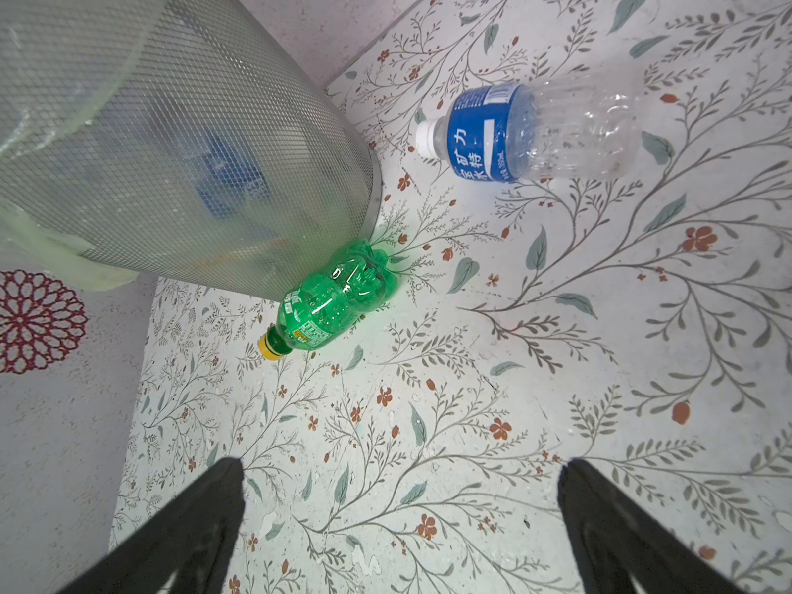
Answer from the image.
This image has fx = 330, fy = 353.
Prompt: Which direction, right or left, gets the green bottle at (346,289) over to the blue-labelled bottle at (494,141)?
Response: right

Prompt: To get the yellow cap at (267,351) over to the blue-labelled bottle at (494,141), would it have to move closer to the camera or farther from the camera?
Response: closer

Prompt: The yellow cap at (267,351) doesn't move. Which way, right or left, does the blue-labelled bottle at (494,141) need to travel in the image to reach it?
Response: left

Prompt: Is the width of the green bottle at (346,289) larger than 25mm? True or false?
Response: true

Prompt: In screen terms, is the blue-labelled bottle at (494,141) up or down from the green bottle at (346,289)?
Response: up

